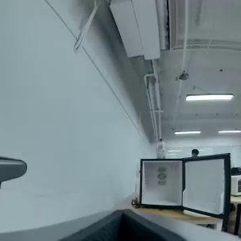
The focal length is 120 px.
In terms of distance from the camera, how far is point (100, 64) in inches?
52.41

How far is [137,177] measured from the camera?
8.519ft

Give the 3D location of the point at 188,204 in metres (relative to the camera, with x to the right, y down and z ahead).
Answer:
(0.569, 0.660, 0.764)

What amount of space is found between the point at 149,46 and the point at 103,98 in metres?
1.140

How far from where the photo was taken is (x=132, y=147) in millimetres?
2538

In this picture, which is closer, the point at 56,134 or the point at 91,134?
the point at 56,134

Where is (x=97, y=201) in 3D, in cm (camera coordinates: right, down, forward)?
(-22.1, 75.8, 97.8)

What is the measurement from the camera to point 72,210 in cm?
64.9

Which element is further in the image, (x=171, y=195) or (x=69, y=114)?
(x=171, y=195)

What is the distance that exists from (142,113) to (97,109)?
3.239m

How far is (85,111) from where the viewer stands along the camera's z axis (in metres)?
1.008

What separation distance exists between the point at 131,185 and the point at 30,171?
2202 millimetres

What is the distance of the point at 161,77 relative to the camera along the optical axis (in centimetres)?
344.4

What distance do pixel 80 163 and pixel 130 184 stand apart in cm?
175.0

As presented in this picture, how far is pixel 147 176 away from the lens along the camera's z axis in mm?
1228

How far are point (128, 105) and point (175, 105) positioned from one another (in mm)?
3089

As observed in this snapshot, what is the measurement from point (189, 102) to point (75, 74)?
15.548 ft

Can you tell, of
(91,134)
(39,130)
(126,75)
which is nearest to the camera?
(39,130)

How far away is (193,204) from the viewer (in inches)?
28.48

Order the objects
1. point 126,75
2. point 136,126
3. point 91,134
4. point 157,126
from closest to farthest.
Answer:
point 91,134
point 126,75
point 136,126
point 157,126

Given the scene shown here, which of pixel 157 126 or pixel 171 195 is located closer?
pixel 171 195

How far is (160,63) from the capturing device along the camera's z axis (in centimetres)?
297.8

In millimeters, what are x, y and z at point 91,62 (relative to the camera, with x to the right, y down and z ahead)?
(-276, -572, 1165)
